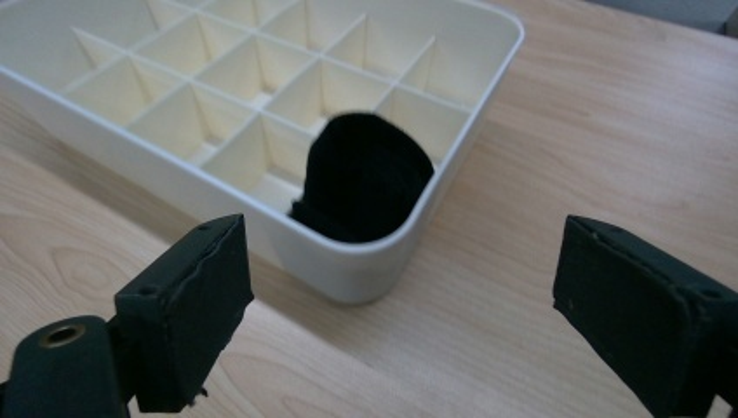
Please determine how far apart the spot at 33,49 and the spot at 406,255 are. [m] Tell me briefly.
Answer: It comes to 0.29 m.
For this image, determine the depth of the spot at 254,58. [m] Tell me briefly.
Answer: It's 0.28 m away.
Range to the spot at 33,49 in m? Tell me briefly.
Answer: Approximately 0.26 m.
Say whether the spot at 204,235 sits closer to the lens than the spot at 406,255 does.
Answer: Yes.
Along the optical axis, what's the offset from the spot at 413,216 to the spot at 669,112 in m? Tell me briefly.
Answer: The spot at 669,112 is farther by 0.16 m.
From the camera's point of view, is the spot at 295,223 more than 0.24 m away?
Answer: No.
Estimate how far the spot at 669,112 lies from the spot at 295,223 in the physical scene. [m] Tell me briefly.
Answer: About 0.32 m apart.
